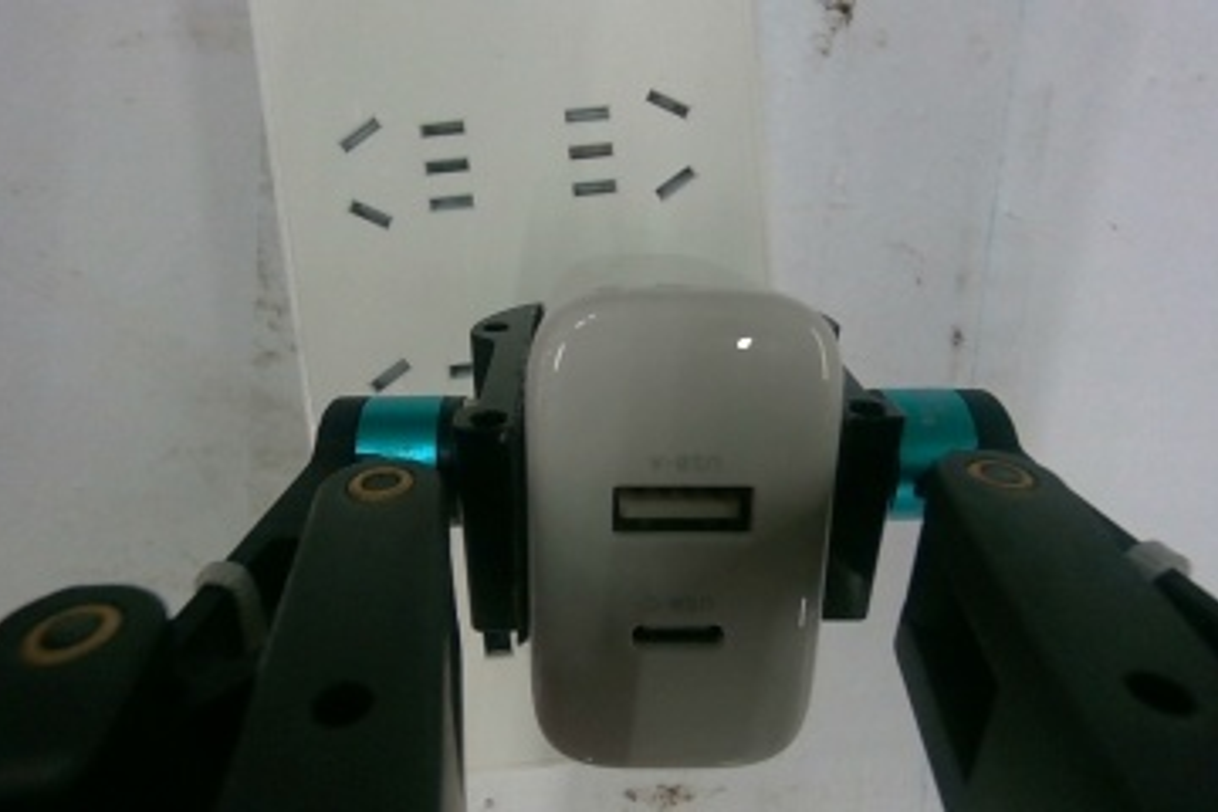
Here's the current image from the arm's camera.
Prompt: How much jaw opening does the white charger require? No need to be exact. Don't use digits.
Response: three centimetres

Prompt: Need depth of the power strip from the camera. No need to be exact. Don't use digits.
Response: thirteen centimetres

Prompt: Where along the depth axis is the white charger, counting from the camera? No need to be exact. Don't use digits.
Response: eight centimetres

